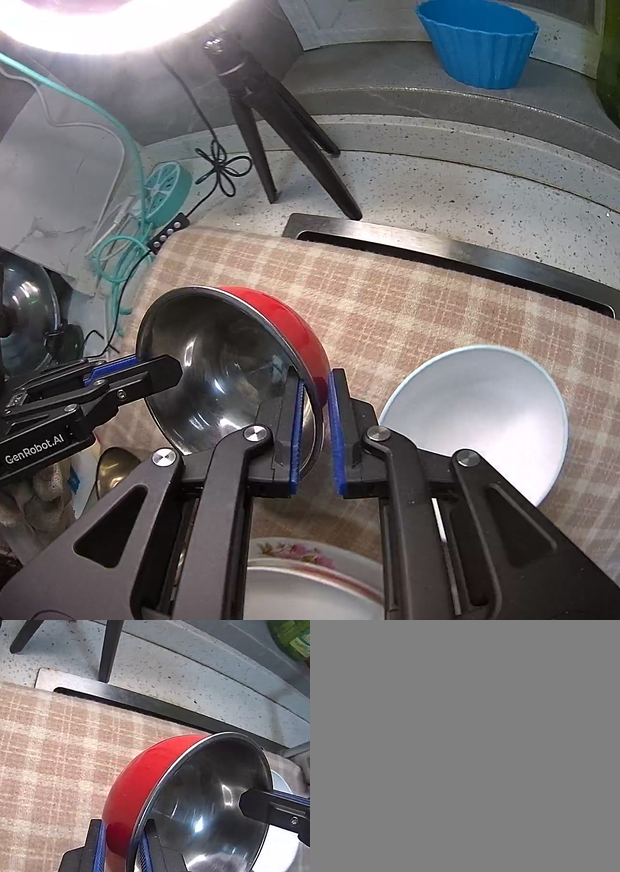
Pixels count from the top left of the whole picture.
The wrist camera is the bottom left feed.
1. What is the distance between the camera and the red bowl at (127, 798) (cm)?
11.1cm
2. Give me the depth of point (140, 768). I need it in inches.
4.7in
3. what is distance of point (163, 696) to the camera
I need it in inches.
13.7in
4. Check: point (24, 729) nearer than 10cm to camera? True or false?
False
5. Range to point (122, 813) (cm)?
11.0cm
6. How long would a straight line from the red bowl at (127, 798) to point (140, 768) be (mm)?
15mm
